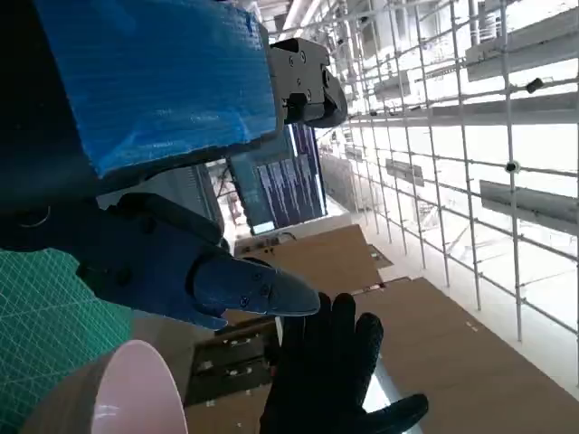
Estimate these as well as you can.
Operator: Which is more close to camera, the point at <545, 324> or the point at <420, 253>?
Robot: The point at <545, 324>.
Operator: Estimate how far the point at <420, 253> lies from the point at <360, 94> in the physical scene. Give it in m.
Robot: 2.21 metres.
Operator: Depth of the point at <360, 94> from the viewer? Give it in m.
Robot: 4.71 metres.
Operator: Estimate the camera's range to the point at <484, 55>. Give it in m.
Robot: 2.74 metres.
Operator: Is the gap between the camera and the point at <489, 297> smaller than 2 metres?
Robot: No.
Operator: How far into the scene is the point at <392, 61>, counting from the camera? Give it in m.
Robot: 3.98 metres.
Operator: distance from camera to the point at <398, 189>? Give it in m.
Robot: 4.44 metres.
